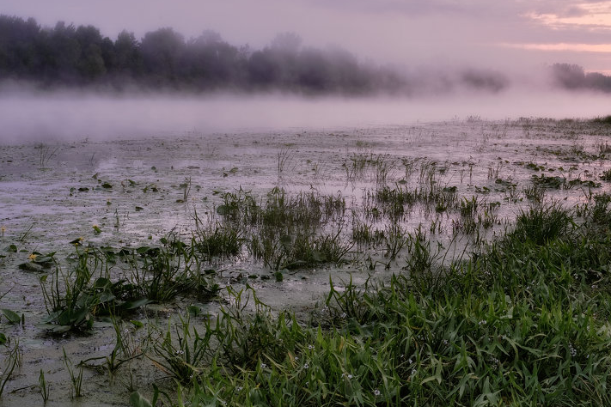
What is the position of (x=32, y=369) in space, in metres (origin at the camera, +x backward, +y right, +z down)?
(-4.33, -1.86, 1.13)

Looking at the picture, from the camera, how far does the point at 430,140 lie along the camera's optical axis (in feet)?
77.5

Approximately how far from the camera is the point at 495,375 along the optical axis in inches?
150

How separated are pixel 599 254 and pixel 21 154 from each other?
13662mm

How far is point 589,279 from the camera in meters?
6.13

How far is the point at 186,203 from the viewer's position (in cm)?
1008

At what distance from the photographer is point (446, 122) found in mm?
36040

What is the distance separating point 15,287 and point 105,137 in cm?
1643

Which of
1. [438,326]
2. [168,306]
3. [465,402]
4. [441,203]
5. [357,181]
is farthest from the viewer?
[357,181]

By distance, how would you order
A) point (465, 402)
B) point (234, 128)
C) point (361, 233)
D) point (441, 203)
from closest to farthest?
point (465, 402), point (361, 233), point (441, 203), point (234, 128)

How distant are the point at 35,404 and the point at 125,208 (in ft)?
19.5

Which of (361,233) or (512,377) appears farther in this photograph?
(361,233)

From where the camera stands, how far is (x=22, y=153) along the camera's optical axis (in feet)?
52.8

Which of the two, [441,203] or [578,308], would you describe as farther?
[441,203]

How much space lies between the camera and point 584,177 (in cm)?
1423

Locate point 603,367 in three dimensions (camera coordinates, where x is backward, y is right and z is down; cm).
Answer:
(-386, 180, 99)

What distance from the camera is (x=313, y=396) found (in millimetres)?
3562

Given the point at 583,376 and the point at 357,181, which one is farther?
the point at 357,181

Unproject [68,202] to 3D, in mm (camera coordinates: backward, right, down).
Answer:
(-9943, -3670, -14)

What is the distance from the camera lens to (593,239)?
7.14 metres

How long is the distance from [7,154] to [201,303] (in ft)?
39.1

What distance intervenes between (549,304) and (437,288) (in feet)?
3.05

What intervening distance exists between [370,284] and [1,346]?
3.28 metres
